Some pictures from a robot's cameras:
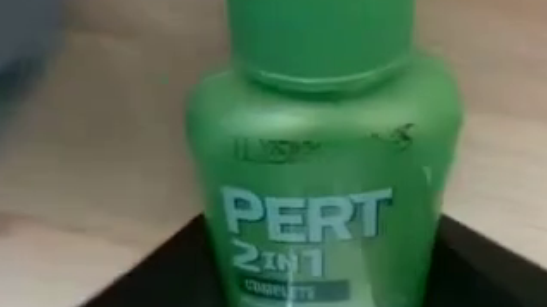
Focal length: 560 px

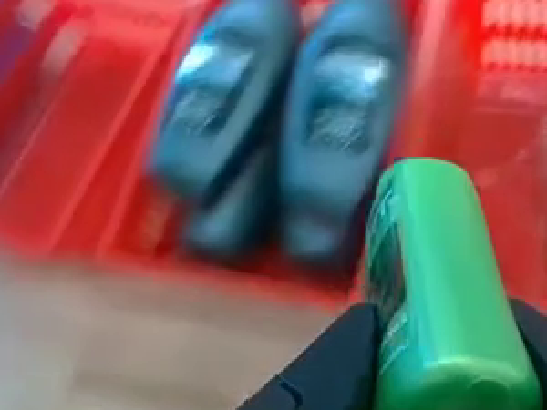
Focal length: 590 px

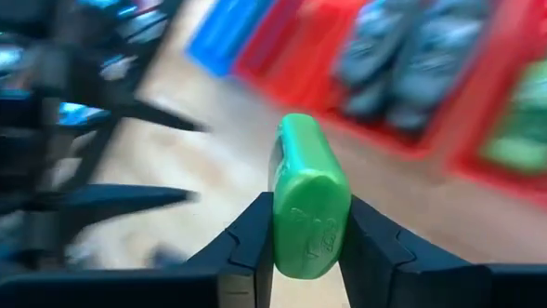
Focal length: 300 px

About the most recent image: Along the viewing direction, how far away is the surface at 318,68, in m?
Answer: approx. 0.357 metres
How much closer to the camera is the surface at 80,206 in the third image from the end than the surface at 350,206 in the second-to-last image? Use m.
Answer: 0.110 metres
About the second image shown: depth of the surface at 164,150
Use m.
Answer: approx. 0.256 metres
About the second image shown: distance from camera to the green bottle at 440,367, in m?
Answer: approx. 0.072 metres
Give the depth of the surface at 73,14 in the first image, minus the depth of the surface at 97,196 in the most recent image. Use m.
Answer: -0.090 metres
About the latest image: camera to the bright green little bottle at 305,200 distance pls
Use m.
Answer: approx. 0.082 metres
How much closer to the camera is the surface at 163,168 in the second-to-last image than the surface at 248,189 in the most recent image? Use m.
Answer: 0.117 metres
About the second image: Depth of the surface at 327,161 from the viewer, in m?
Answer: approx. 0.229 metres
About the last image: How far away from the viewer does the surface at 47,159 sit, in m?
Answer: approx. 0.162 metres
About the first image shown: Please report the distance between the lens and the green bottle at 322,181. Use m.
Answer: approx. 0.073 metres
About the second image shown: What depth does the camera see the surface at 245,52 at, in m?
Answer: approx. 0.263 metres
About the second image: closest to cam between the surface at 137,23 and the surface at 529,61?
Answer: the surface at 529,61
